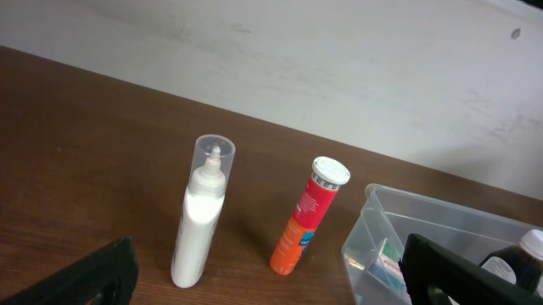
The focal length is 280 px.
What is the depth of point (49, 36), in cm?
52.0
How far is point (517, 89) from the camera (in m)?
0.621
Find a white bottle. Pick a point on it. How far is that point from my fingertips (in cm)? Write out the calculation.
Where the fingertips would meet: at (269, 250), depth ≈ 9.5 cm
White bottle: at (215, 148), depth ≈ 20.1 cm
Forward = object depth - fingertip depth = 20.1 - 9.5 = 10.6 cm
Right of the fingertips ≈ -4.0 cm
Down from the fingertips ≈ -3.7 cm
Total distance = √(forward² + right² + down²) = √(10.6² + (-4.0)² + (-3.7)²) = 11.9 cm
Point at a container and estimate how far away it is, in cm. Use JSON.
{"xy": [473, 232], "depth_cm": 35.0}
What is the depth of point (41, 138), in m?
0.352
